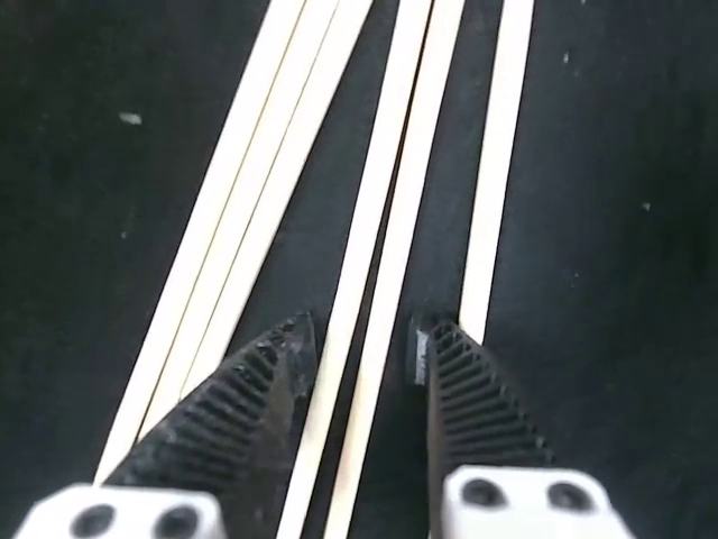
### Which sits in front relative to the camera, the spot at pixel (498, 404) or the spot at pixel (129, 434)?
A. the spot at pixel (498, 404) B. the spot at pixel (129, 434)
A. the spot at pixel (498, 404)

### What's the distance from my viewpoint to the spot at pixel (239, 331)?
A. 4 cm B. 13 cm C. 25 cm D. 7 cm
B. 13 cm

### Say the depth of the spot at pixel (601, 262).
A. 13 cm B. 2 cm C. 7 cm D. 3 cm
A. 13 cm

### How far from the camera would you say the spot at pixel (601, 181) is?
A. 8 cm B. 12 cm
B. 12 cm

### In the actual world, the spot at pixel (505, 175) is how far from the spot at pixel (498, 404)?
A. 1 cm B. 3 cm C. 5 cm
C. 5 cm

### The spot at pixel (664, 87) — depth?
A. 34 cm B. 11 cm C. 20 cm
B. 11 cm

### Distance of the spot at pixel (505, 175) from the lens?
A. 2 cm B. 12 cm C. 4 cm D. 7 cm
B. 12 cm

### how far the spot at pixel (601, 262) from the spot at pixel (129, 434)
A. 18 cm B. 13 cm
B. 13 cm

